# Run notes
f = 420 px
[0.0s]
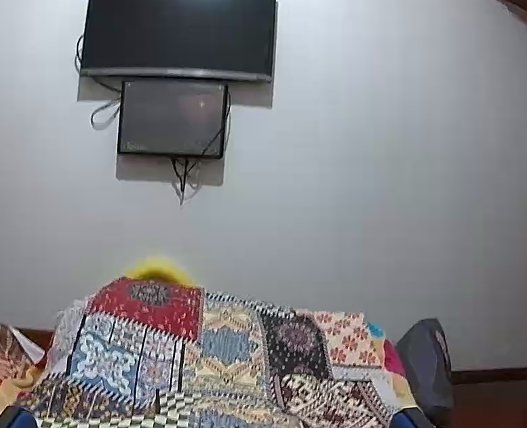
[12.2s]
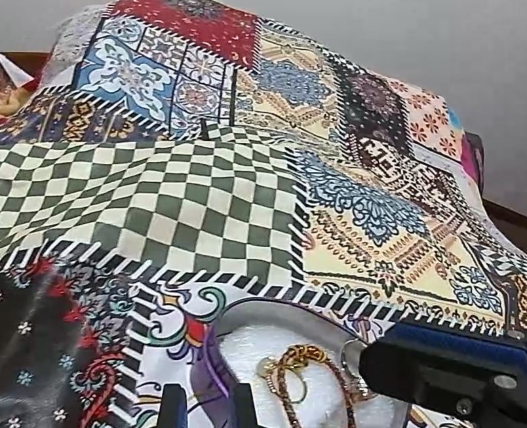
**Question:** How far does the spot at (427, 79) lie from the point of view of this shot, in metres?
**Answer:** 1.51

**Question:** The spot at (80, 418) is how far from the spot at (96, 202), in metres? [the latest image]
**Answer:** 0.13

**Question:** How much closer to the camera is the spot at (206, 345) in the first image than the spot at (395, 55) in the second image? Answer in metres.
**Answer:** 0.62

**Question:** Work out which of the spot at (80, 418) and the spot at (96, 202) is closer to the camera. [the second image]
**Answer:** spot at (80, 418)

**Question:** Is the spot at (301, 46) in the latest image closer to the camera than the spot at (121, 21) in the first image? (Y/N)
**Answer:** Y

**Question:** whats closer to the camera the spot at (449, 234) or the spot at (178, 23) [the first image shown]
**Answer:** spot at (178, 23)

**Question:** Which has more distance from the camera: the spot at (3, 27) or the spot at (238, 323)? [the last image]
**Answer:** spot at (3, 27)

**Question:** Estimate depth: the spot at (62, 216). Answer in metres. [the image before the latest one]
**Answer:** 1.55

